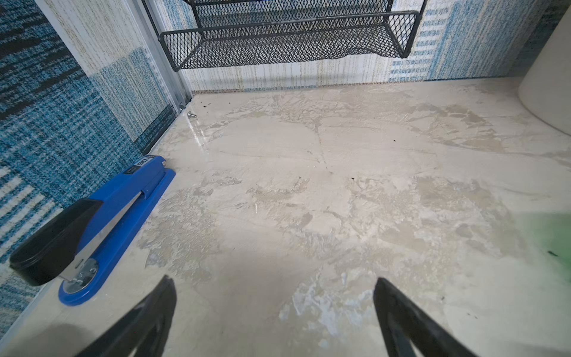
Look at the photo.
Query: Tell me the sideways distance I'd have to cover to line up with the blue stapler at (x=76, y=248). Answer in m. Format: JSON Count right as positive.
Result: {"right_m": -0.163}
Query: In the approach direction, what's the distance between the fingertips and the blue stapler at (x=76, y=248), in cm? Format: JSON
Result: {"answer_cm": 6.2}
